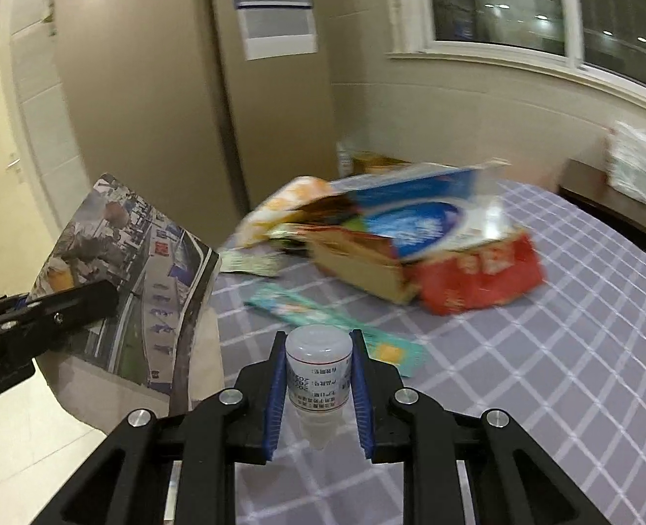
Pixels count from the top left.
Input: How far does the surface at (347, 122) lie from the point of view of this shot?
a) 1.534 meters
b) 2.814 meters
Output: a)
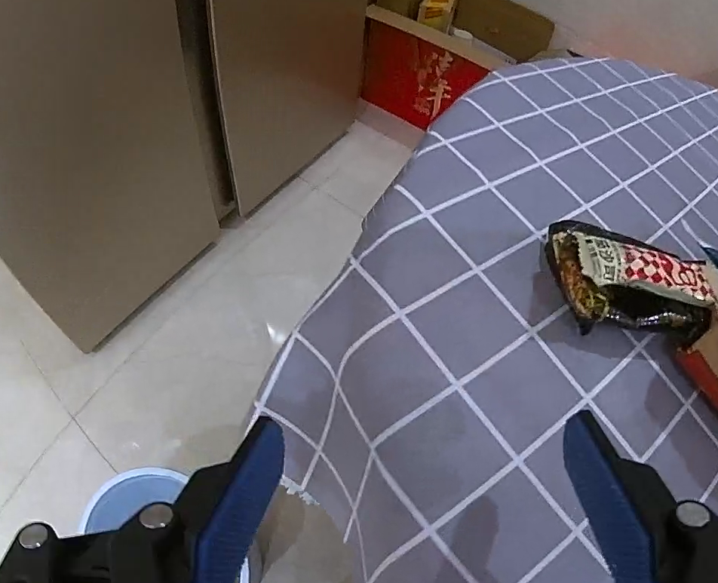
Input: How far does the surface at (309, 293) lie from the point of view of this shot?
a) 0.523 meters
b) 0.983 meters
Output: b)
